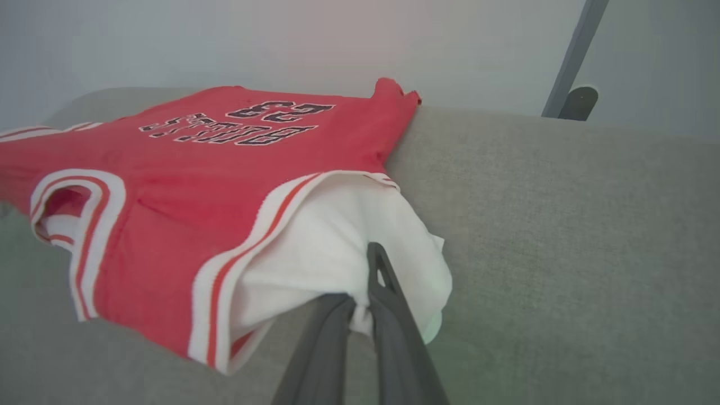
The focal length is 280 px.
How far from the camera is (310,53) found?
0.454 m

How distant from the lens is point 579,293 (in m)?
0.167

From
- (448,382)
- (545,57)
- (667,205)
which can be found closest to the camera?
(448,382)

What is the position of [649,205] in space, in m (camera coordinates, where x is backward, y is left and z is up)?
(-0.194, -0.213, -0.002)

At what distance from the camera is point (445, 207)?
8.23 inches

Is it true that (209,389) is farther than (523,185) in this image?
No

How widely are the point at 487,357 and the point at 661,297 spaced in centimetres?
11.5

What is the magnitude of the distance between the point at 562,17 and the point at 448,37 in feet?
0.445

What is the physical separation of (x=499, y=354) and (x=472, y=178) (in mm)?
127

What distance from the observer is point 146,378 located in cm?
17.1

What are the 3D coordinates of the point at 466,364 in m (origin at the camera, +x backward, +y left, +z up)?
(-0.153, -0.060, -0.090)

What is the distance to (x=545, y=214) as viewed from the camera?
19.9cm

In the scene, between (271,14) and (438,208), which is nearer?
(438,208)

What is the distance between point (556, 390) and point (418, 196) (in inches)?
5.53

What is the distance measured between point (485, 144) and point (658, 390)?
193 mm

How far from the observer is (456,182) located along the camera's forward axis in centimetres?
22.3

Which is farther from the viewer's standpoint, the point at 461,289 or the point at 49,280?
the point at 49,280

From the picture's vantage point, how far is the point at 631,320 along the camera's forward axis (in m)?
0.155

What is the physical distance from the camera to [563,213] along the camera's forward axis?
0.198 meters

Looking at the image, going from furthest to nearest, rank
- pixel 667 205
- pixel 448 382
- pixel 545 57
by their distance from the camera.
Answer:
1. pixel 545 57
2. pixel 667 205
3. pixel 448 382

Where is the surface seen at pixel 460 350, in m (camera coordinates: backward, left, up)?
(-0.157, -0.058, -0.084)

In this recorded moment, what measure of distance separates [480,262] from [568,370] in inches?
2.81

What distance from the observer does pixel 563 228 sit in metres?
0.191
